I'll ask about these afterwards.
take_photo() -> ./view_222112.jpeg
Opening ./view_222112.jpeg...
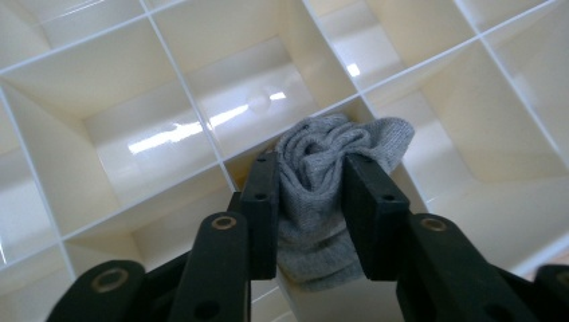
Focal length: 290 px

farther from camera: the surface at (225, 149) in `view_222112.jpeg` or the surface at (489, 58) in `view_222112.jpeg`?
the surface at (225, 149) in `view_222112.jpeg`
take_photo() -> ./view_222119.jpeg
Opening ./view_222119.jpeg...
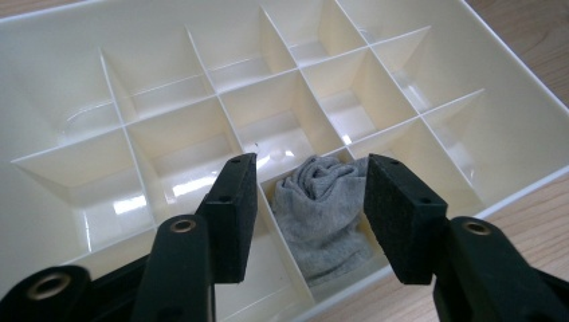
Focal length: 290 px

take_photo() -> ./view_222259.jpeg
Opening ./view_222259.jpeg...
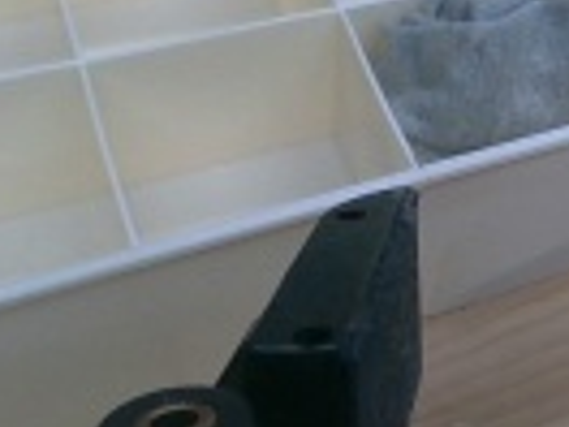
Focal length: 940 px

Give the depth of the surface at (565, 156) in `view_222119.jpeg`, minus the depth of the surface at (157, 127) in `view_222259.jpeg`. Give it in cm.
-7.1 centimeters
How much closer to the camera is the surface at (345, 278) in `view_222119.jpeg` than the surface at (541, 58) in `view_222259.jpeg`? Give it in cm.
4.9 centimeters
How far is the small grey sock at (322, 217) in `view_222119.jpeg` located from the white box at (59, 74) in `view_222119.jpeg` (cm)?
19.3 centimeters
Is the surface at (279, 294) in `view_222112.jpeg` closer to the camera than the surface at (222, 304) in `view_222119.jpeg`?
yes
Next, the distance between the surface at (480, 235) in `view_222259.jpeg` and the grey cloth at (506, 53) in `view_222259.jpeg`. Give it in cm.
4.1 centimeters
